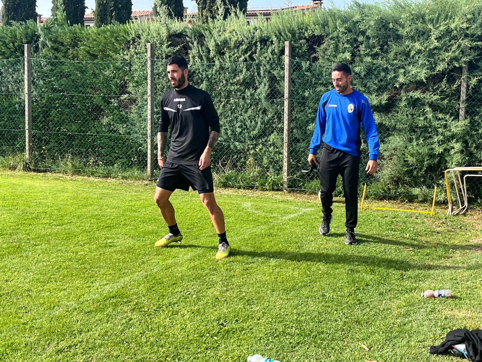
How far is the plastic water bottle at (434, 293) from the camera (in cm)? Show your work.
Edge pixels: (421, 293), (451, 293)
Physical size ≈ 24.8 cm
Size in pixels = 451 − 421 = 30 px
Focal length ≈ 480 px
Distance = focal length × physical size / size in pixels = 480 × 24.8 / 30 = 396.8 cm
